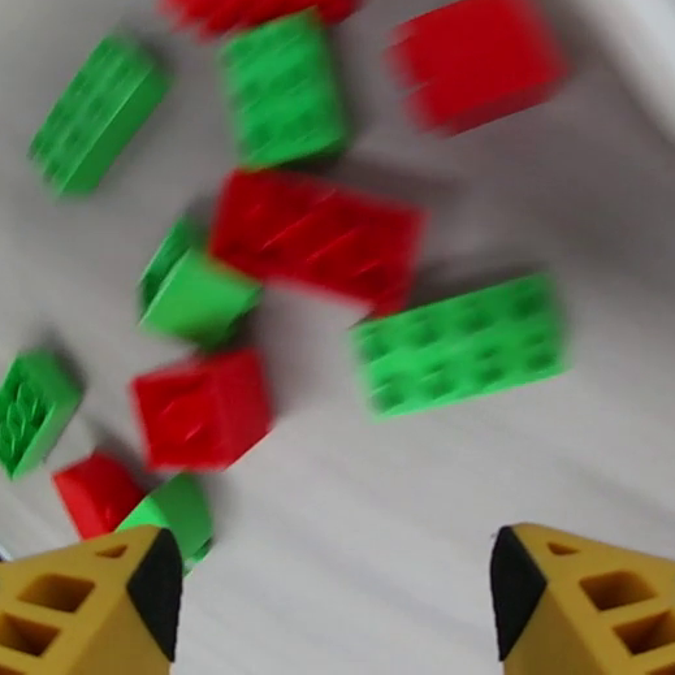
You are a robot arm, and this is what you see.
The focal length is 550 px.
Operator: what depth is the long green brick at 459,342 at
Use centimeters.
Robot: 15.9
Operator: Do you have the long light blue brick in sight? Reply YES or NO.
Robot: NO
